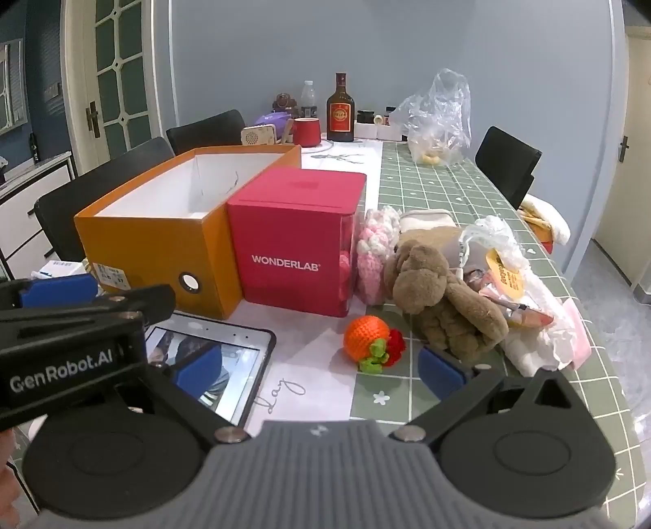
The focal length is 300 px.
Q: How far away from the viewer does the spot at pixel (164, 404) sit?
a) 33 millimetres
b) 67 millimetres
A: b
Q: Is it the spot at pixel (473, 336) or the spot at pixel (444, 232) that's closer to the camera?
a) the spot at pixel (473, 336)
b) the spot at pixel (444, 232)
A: a
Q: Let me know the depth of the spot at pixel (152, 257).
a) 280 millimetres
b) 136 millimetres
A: a
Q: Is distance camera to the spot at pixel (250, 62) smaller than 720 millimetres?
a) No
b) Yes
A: a
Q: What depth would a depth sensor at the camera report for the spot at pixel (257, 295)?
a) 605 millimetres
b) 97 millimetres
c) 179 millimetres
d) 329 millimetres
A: d
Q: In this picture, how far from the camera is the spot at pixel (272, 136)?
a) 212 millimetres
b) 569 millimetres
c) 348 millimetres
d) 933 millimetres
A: d
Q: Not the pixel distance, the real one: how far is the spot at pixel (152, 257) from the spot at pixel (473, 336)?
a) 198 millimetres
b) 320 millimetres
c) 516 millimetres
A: b
